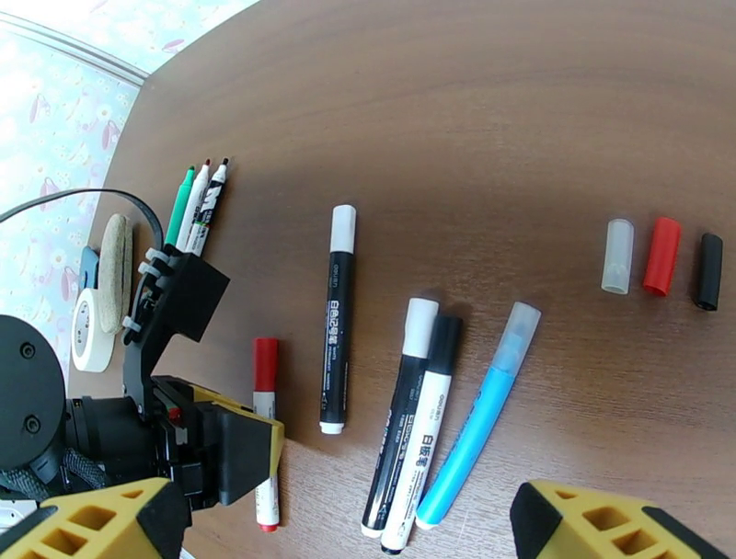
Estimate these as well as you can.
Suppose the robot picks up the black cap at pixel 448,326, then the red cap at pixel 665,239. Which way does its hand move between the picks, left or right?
right

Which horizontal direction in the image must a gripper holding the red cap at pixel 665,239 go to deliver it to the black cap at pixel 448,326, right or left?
left

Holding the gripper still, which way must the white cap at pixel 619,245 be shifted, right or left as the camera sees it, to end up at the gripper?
left

